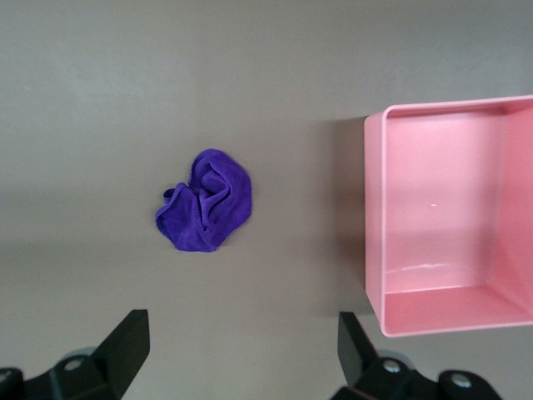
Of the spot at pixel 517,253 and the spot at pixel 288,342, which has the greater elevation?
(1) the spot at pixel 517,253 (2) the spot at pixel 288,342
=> 1
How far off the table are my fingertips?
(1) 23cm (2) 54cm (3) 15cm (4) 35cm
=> 4
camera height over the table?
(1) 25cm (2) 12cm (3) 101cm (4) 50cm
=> 4
